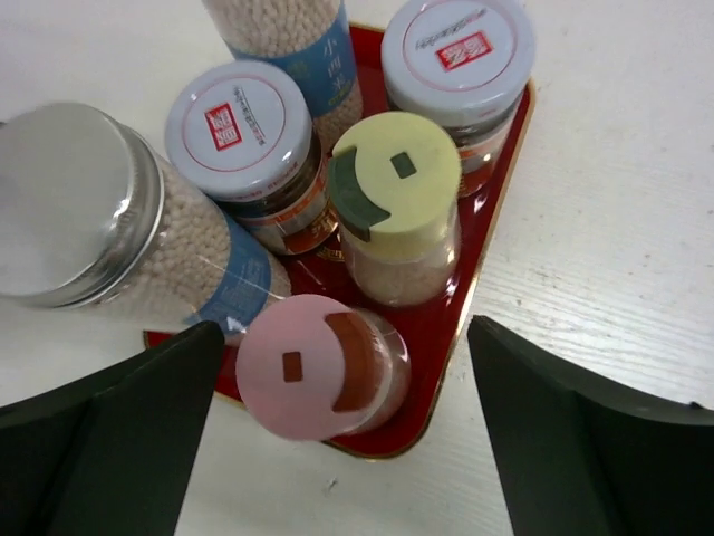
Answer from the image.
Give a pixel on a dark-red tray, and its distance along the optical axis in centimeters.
(452, 318), 23.8 cm

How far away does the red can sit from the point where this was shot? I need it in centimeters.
red can not visible

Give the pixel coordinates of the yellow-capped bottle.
(396, 184)

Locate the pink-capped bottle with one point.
(307, 366)

